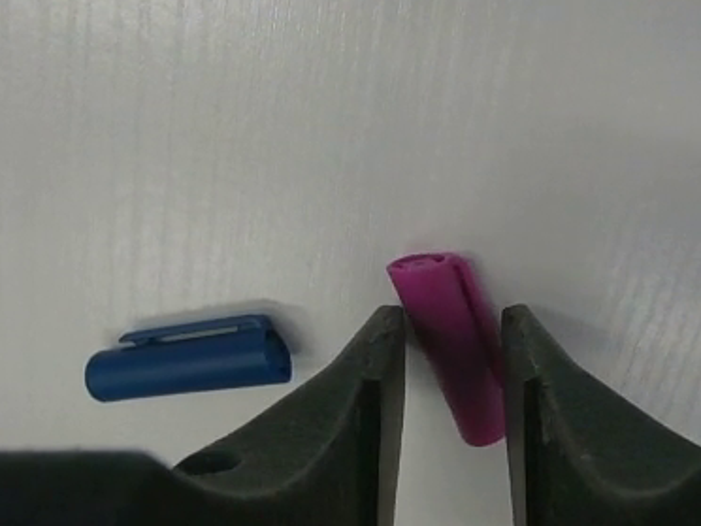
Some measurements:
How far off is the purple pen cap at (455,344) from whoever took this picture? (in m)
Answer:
0.144
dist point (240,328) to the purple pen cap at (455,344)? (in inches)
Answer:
1.7
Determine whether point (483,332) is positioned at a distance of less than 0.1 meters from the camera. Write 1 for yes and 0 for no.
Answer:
0
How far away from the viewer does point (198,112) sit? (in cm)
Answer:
14.4
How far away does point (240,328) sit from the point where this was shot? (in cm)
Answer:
15.5
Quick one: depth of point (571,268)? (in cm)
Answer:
14.1
